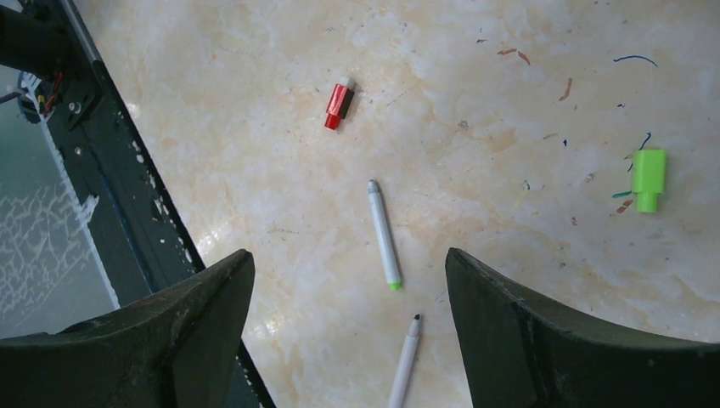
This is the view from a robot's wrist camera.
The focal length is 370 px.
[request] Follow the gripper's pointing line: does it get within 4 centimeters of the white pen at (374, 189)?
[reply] Nope
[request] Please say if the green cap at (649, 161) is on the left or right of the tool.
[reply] Should be right.
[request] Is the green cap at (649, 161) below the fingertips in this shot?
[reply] Nope.
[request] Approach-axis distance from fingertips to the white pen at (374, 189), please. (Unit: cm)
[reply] 10.8 centimeters.
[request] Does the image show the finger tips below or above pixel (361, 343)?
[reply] In the image, the finger tips are above pixel (361, 343).
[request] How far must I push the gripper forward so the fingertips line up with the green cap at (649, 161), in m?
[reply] Roughly 0.068 meters ahead of the tips.
